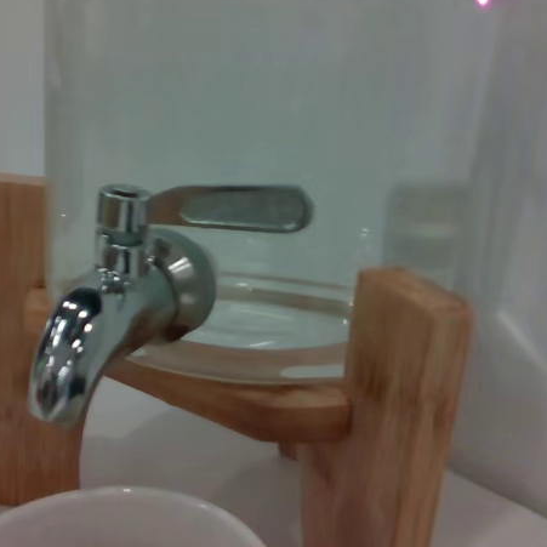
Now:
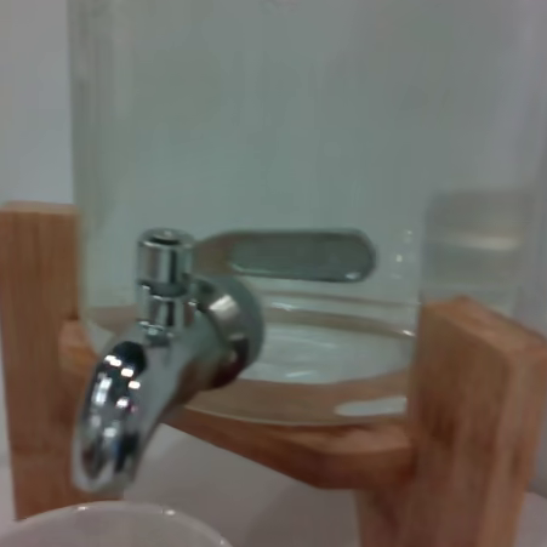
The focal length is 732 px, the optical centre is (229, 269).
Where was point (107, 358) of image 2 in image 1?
[65, 303]
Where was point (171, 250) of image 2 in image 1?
[129, 202]
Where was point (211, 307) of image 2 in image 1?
[168, 267]
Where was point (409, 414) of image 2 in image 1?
[346, 375]
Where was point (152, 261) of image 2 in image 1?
[112, 212]
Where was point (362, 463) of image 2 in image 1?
[300, 418]
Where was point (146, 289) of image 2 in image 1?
[105, 237]
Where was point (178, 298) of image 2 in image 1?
[134, 248]
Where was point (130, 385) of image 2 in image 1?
[85, 328]
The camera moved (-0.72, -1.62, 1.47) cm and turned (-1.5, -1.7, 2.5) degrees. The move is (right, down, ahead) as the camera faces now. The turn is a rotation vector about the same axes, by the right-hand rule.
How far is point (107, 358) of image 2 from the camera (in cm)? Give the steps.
In image 1: (65, 303)
Lens distortion: small
Corrected for the turn = (65, 303) rotated by (1.5, 1.7, -2.5) degrees = (89, 290)
Disparity in y = 290 - 358 = -68 px
Pixels from centre = 290 - 269 = 21 px
Depth = (focal length * move down - pixels from centre * move ahead) / disparity = (732 * (-1.62) - 21 * 1.47) / (-68) = (-1185.84 - 30.87) / (-68) = -1216.71 / (-68) = 17.9 cm
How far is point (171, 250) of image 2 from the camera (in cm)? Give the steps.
In image 1: (129, 202)
Lens distortion: small
Corrected for the turn = (129, 202) rotated by (1.5, 1.7, -2.5) degrees = (148, 187)
Disparity in y = 187 - 250 = -63 px
Pixels from centre = 187 - 269 = -82 px
Depth = (focal length * move down - pixels from centre * move ahead) / disparity = (732 * (-1.62) - (-82) * 1.47) / (-63) = (-1185.84 - (-120.54)) / (-63) = -1065.3 / (-63) = 16.9 cm
